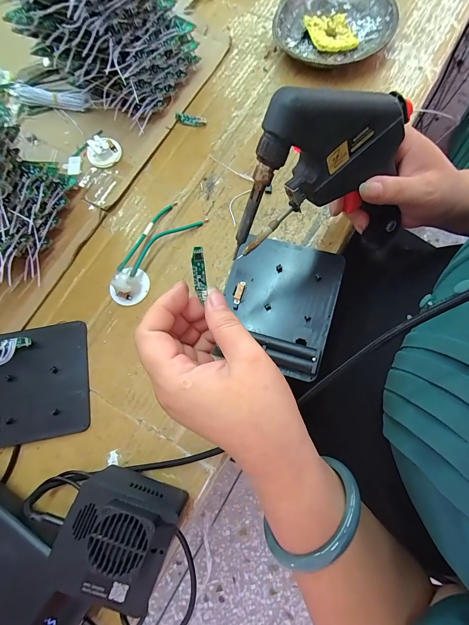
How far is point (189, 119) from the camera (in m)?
0.36
